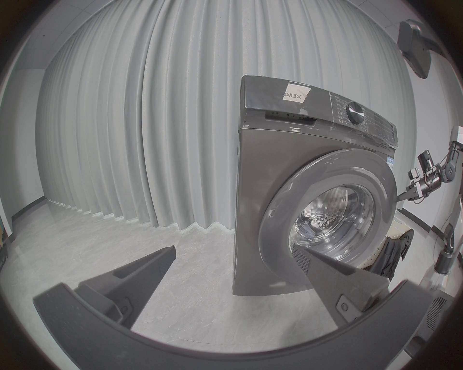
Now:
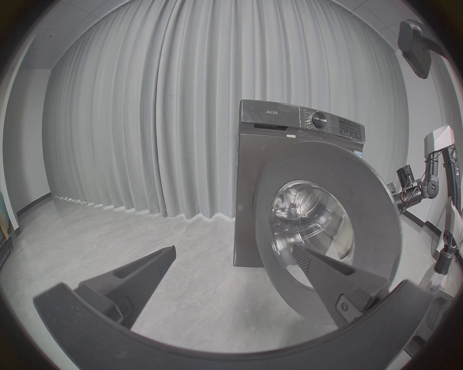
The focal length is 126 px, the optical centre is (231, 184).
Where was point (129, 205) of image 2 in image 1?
[118, 212]
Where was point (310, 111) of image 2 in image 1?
[344, 100]
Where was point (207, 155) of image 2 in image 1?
[201, 158]
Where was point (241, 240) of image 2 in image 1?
[242, 271]
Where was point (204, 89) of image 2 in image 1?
[198, 79]
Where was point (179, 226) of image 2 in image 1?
[170, 240]
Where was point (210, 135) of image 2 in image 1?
[205, 133]
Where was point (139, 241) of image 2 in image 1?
[125, 256]
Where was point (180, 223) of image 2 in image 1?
[172, 236]
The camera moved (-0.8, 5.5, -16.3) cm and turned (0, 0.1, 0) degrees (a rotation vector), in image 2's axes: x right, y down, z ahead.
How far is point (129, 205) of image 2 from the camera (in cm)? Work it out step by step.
Match in image 1: (118, 212)
Lens distortion: too large to triangulate
Depth by eye ≈ 111.6 cm
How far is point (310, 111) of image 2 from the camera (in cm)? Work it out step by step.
Match in image 1: (344, 100)
Lens distortion: too large to triangulate
Depth by eye ≈ 37.4 cm
